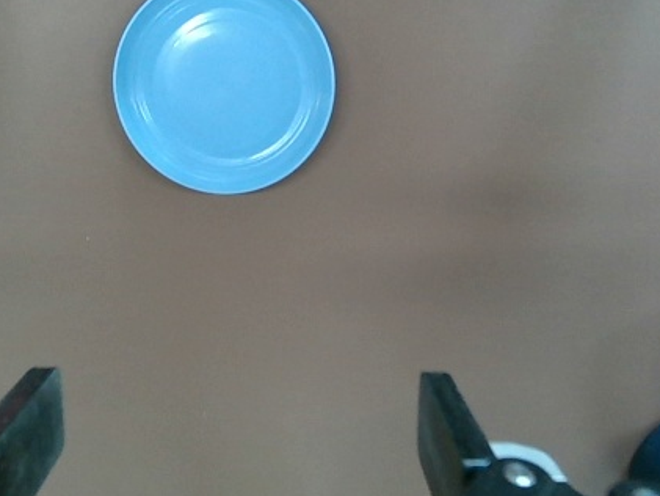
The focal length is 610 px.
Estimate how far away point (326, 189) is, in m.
0.588
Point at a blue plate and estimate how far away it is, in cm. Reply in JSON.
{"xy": [223, 83], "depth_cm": 56.4}
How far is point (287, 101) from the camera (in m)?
0.566
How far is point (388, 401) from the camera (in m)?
0.630
